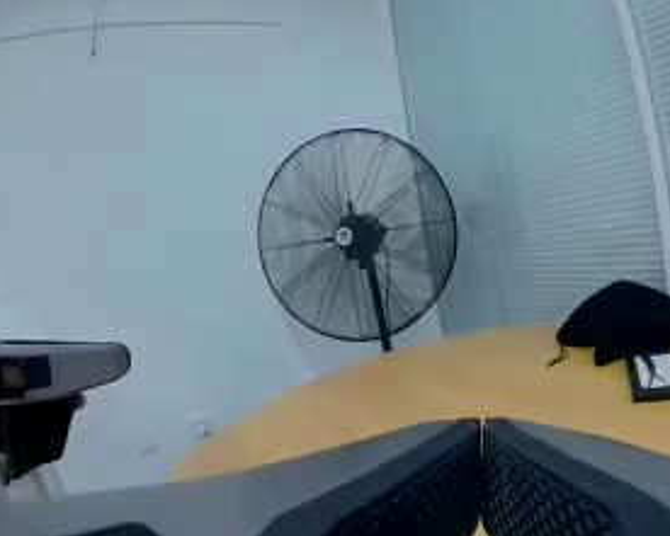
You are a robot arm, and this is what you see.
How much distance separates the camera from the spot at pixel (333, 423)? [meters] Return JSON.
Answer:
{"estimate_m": 0.59}
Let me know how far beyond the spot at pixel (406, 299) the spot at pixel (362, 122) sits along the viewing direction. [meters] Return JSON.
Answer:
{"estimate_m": 0.36}
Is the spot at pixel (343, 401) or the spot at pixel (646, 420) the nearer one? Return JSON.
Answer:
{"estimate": "spot at pixel (646, 420)"}
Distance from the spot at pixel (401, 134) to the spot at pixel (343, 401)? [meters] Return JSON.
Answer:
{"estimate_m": 1.27}
